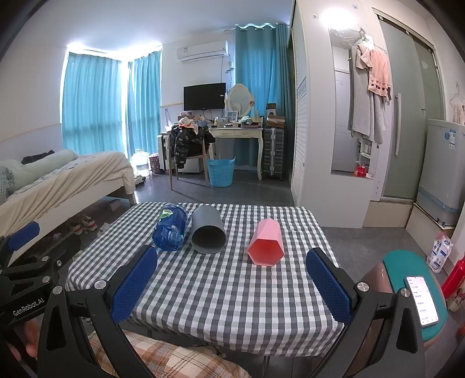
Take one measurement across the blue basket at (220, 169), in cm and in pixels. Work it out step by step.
Physical size ≈ 29.8 cm
Edges: (208, 173), (233, 172)
Size in the image = √((233 - 208)² + (173 - 172)²) = 25 px
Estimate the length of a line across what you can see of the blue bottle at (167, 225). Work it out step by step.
Physical size ≈ 6.1 cm
Edges: (157, 222), (185, 232)
Size in the image = √((185 - 157)² + (232 - 222)²) = 30 px
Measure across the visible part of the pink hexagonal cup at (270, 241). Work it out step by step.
Physical size ≈ 5.9 cm
Edges: (249, 244), (282, 240)
Size in the image = √((282 - 249)² + (244 - 240)²) = 33 px
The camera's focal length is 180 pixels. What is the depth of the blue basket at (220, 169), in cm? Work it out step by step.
Distance = focal length · physical size / size in the image = 180 · 29.8 / 25 = 214.6 cm
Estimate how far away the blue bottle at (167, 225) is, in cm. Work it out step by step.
Distance = focal length · physical size / size in the image = 180 · 6.1 / 30 = 36.6 cm
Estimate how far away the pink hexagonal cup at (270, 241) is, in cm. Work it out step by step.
Distance = focal length · physical size / size in the image = 180 · 5.9 / 33 = 32.2 cm
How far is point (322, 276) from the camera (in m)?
0.081
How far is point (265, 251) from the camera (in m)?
0.307
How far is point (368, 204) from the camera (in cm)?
115.4
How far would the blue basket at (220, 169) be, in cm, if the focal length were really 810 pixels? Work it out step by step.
Distance = focal length · physical size / size in the image = 810 · 29.8 / 25 = 965.5 cm
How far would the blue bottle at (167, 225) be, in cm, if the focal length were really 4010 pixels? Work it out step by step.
Distance = focal length · physical size / size in the image = 4010 · 6.1 / 30 = 815.4 cm
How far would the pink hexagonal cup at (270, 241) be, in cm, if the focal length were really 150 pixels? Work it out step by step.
Distance = focal length · physical size / size in the image = 150 · 5.9 / 33 = 26.8 cm
